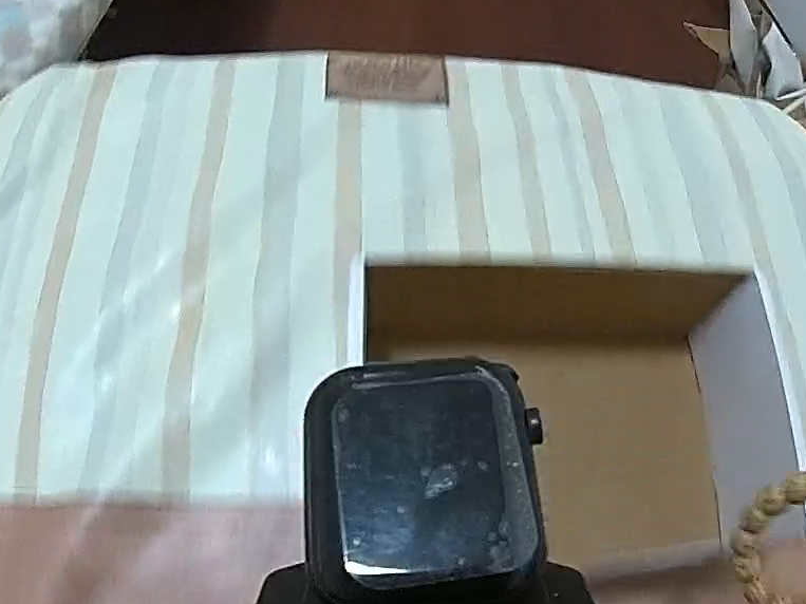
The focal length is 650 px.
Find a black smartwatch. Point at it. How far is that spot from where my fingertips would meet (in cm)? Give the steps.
Where the fingertips would meet: pixel (416, 512), depth ≈ 13.1 cm
Black smartwatch: pixel (423, 514), depth ≈ 8.5 cm
Forward = object depth - fingertip depth = 8.5 - 13.1 = -4.6 cm
Right of the fingertips ≈ 0.1 cm
Down from the fingertips ≈ -1.2 cm
Distance = √(forward² + right² + down²) = √((-4.6)² + 0.1² + (-1.2)²) = 4.8 cm
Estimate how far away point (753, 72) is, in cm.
77.6
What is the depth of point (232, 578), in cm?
26.1
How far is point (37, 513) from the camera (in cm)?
26.0
